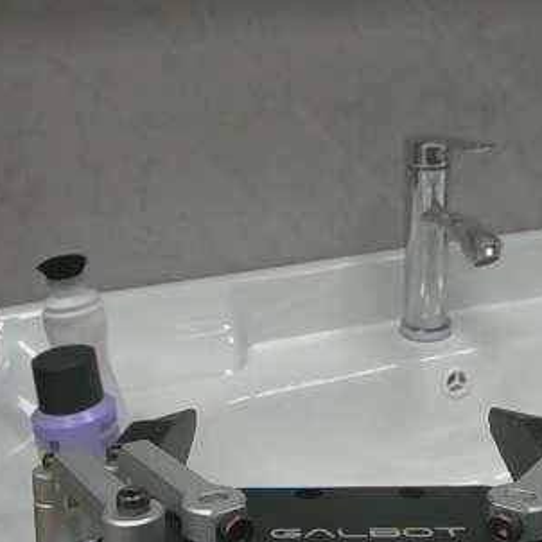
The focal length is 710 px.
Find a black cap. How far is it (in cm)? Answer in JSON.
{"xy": [69, 397], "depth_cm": 36.1}
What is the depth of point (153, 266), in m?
0.662
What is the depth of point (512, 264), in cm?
73.3
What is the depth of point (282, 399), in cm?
59.3
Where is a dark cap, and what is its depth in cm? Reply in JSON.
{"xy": [61, 266], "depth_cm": 46.3}
